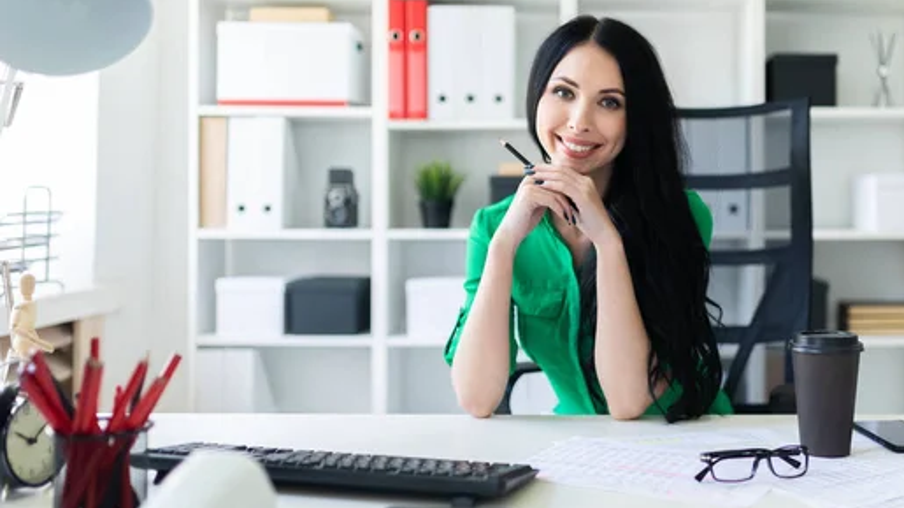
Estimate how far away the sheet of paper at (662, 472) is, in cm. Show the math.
Opposite edges: (532, 457), (767, 489)
Real size ≈ 25.1 cm
Size in pixels = √((767 - 532)² + (489 - 457)²) = 237 px
Focal length ≈ 1040 px
Depth = focal length · real size / size in pixels = 1040 · 25.1 / 237 = 110.1 cm
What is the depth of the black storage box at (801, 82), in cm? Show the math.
Opposite edges: (765, 79), (836, 79)
Real size ≈ 21.6 cm
Size in pixels = 836 - 765 = 71 px
Depth = focal length · real size / size in pixels = 1040 · 21.6 / 71 = 316.4 cm
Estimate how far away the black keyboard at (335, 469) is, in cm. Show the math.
Opposite edges: (131, 458), (529, 481)
Real size ≈ 38.3 cm
Size in pixels = √((529 - 131)² + (481 - 458)²) = 399 px
Depth = focal length · real size / size in pixels = 1040 · 38.3 / 399 = 99.8 cm
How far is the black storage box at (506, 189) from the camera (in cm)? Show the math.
Opposite edges: (488, 179), (522, 179)
Real size ≈ 10.1 cm
Size in pixels = 522 - 488 = 34 px
Depth = focal length · real size / size in pixels = 1040 · 10.1 / 34 = 308.9 cm
